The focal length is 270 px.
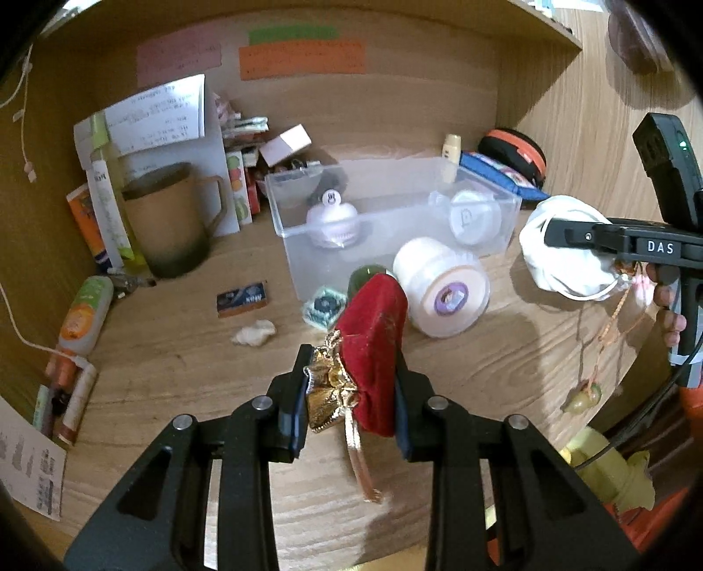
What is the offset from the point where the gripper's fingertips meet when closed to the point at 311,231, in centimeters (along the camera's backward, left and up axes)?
(-6.5, 2.9, 7.4)

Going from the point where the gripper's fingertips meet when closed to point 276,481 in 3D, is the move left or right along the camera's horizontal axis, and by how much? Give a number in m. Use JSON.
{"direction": "left", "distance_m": 0.043}

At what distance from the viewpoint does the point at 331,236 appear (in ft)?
0.669

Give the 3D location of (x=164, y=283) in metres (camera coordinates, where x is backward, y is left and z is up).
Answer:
(-0.258, 0.215, 0.001)

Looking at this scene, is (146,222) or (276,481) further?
(146,222)

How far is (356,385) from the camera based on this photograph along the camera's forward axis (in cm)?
9.0

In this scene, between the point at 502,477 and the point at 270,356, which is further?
the point at 270,356

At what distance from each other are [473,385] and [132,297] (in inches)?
13.85

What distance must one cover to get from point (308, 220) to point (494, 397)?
25.0 cm

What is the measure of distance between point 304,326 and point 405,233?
0.116m

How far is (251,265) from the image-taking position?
283 mm

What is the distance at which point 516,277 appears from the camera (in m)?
0.264

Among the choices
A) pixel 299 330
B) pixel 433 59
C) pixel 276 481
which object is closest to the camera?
pixel 276 481

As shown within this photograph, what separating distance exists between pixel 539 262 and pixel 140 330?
1.142 ft

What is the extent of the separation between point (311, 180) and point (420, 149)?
0.919 feet

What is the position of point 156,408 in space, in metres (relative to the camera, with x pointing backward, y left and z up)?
(-0.146, 0.144, -0.093)

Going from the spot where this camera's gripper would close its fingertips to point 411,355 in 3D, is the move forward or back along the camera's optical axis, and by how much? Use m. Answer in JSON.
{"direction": "forward", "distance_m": 0.062}

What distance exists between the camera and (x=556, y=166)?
1.189 feet

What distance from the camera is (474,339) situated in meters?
0.201

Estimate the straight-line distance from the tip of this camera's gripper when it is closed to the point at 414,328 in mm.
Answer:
98

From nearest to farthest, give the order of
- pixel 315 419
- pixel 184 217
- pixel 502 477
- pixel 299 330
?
pixel 502 477 → pixel 315 419 → pixel 299 330 → pixel 184 217

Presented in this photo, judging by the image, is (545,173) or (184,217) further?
(545,173)

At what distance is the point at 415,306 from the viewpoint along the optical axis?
18.1 cm

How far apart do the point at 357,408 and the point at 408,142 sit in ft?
1.652

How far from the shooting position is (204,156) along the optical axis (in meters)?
0.264

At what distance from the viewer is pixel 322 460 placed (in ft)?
0.435

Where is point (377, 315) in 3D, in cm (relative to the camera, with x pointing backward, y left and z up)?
(-10.7, -1.1, -1.2)
